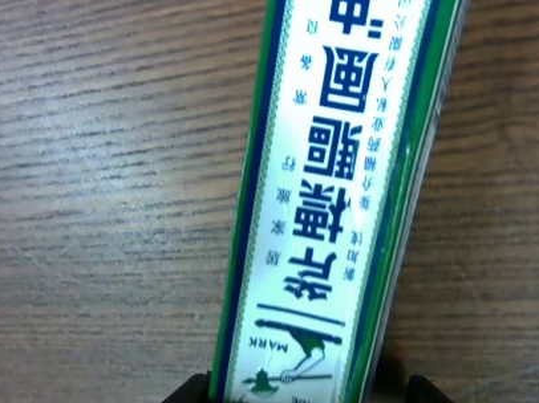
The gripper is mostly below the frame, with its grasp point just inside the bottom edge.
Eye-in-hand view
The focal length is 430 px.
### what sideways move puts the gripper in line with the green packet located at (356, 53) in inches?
right by 0.3

